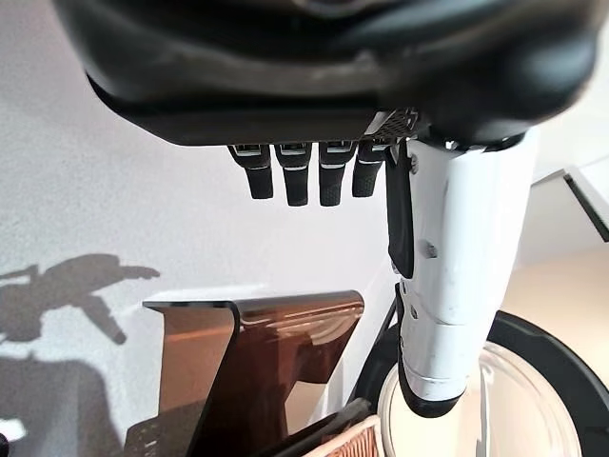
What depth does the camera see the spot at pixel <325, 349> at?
about 21.9 inches
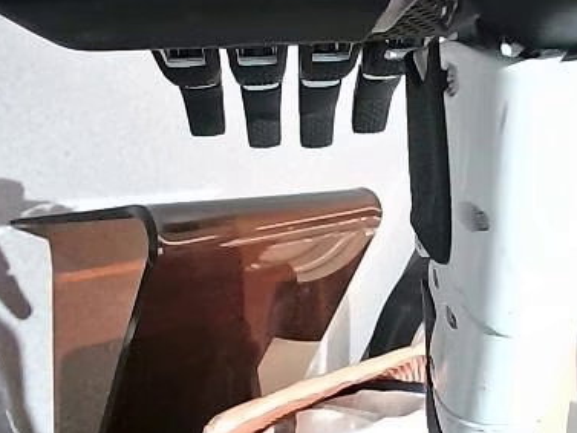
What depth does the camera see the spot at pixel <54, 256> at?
about 23.4 inches
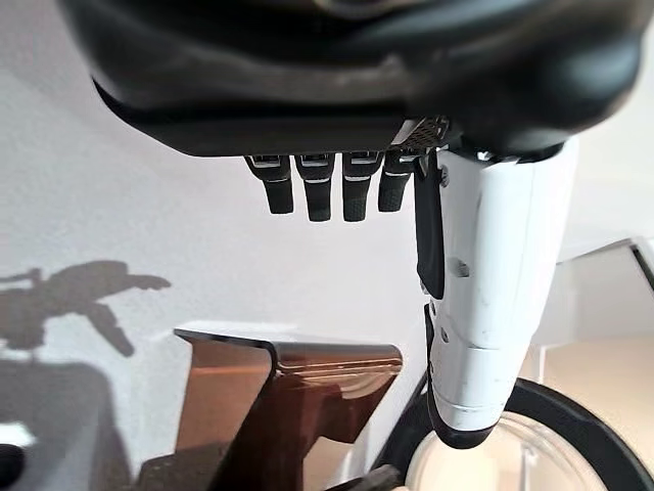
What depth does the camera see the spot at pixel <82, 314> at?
about 20.8 inches
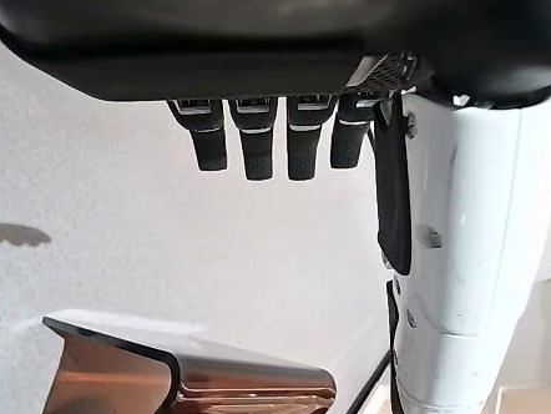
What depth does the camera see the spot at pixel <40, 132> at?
about 25.9 inches
